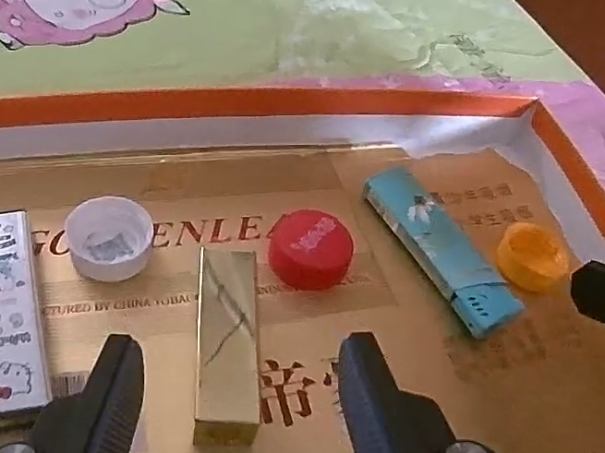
### Does the red cap at (x=308, y=255) fit in 10 millimeters of space side to side? (Y/N)
N.

### Along the viewing direction, how far away is the red cap at (x=308, y=255)? In millimeters, please.
194 millimeters.

